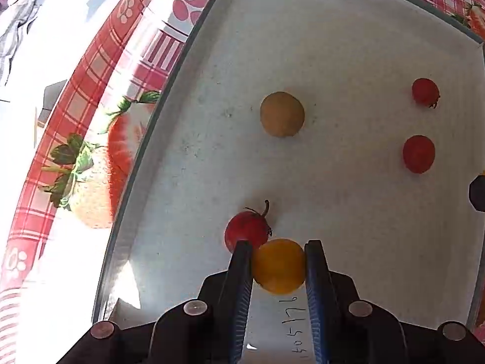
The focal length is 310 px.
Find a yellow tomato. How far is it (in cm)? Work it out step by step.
Pixel: (277, 263)
Opposite edges: (279, 238), (279, 294)
Size in pixels = 294 − 238 = 56 px
Actual size ≈ 2.2 cm
Distance from the camera = focal length × actual size / size in pixels = 310 × 2.2 / 56 = 12.2 cm
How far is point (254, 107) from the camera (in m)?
0.183
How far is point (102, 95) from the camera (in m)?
0.148
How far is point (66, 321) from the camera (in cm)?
12.8
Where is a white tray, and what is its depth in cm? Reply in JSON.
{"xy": [296, 22], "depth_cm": 20.3}
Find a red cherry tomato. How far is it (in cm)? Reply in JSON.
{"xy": [418, 148], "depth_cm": 17.7}
